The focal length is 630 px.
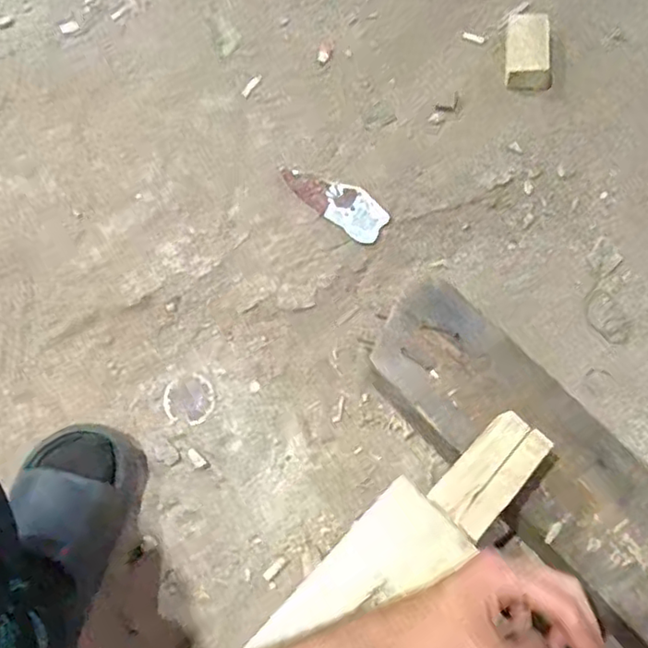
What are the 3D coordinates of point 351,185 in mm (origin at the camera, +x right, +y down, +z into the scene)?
(32, -163, 737)

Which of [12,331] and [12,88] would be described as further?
[12,88]

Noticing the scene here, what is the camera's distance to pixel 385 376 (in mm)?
595

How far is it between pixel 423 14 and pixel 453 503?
632mm

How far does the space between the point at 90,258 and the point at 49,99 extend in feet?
0.785

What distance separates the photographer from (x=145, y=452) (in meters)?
0.650

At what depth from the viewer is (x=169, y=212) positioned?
73.3cm

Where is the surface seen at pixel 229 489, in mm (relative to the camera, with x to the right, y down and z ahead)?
(-96, 169, 638)

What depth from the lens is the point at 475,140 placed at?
75.2 cm

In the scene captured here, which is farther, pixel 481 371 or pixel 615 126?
pixel 615 126

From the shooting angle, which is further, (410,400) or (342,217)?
(342,217)

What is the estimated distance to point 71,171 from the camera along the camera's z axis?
75.9cm

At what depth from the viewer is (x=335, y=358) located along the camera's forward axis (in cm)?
67.9

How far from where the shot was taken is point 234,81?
0.808 metres

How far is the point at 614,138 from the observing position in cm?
74.6

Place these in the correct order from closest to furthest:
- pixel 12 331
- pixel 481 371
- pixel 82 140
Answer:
pixel 481 371
pixel 12 331
pixel 82 140

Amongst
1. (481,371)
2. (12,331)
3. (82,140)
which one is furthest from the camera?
(82,140)

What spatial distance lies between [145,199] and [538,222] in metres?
0.462

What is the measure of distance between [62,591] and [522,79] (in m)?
0.744

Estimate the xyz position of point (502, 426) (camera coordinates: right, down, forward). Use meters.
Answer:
(0.150, 0.086, 0.526)

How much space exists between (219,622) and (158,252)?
0.394 m

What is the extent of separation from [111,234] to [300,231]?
218 millimetres

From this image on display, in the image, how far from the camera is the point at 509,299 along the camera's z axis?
2.281 feet
